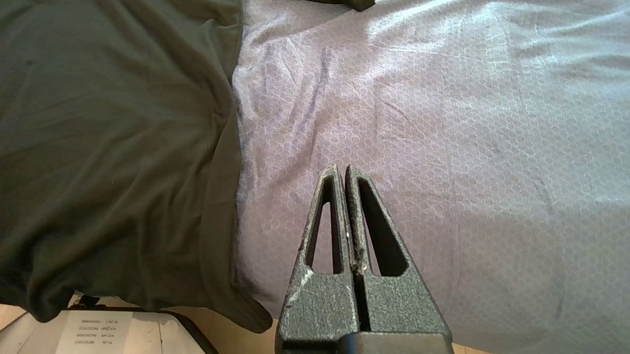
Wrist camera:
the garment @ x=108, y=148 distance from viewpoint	268mm
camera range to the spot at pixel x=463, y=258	280mm
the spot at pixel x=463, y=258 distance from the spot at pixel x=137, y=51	353mm
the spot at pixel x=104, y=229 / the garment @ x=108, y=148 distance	70mm
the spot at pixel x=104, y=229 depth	271mm
